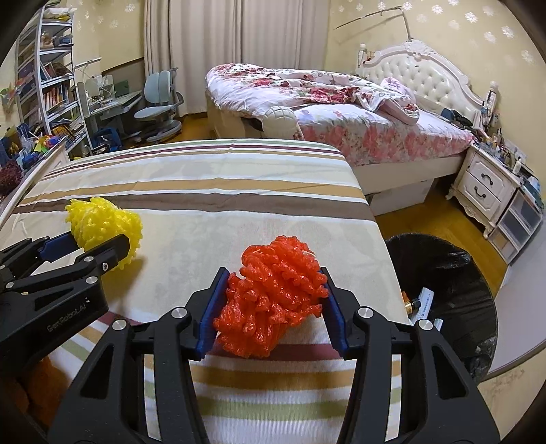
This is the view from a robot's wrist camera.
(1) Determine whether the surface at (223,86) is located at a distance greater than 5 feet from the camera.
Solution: No.
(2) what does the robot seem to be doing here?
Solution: picking up crumpled wrappers to bin them
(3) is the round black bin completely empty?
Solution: no, there's some litter in it
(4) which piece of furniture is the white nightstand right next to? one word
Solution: bed
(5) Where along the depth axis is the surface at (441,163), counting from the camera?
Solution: About 3.2 feet.
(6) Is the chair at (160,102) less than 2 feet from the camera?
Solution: No.
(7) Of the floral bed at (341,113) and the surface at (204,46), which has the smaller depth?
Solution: The floral bed at (341,113).
